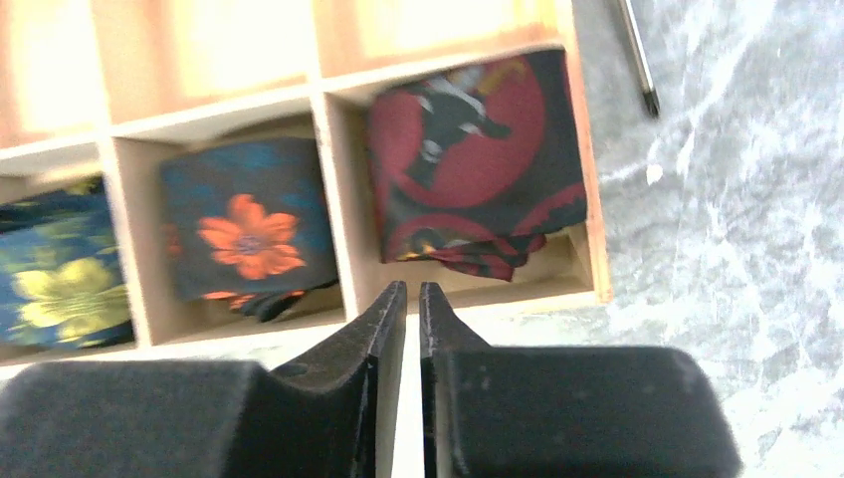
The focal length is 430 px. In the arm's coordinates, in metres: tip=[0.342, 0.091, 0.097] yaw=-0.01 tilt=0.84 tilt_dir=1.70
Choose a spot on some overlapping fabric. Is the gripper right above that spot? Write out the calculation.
Overlapping fabric: at (476, 171)
Where the gripper would land: (445, 264)
Gap right in the image ≈ 0.021 m
Gap up in the image ≈ 0.044 m
Image right, in the arm's axes = (cos(yaw), sin(yaw)) = (cos(-0.01), sin(-0.01)) = (1.000, -0.010)
Image up, in the arm's axes = (-sin(yaw), cos(yaw)) = (0.010, 1.000)
Move = gap right × image right + gap up × image up = 0.021 × (1.000, -0.010) + 0.044 × (0.010, 1.000) = (0.021, 0.044) m
Goal = tip + move = (0.342, 0.091) + (0.021, 0.044) = (0.363, 0.135) m
Length of the move = √(0.021² + 0.044²) = 0.049 m
Lined up (within 0.02 m)? 0.049 ≥ 0.02, so no
